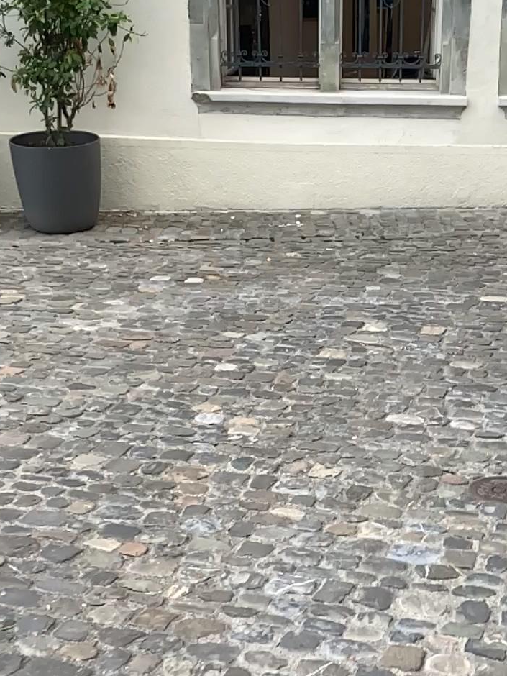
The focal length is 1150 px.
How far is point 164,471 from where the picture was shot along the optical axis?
3.65 m

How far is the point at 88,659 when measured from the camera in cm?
268

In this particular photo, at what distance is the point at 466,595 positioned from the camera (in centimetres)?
284

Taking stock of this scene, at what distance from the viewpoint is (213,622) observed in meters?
2.79

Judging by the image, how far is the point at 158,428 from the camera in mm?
3999

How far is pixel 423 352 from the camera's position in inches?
182

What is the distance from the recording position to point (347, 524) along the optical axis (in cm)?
324

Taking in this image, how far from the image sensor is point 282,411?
13.4 ft
